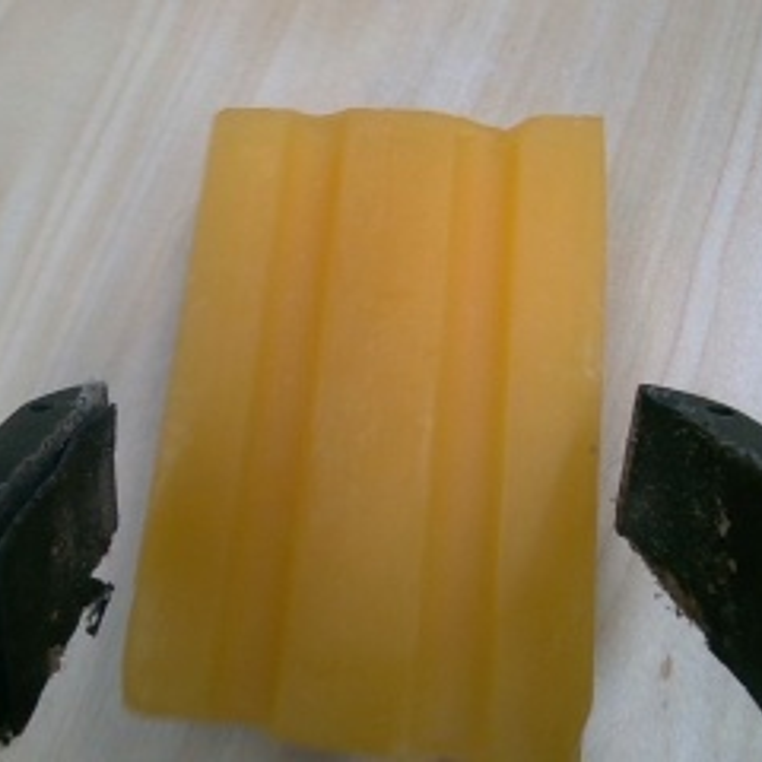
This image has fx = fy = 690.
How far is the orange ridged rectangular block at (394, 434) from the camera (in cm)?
11.4
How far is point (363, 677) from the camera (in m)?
0.104
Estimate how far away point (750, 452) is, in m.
0.075
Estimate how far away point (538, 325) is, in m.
0.114
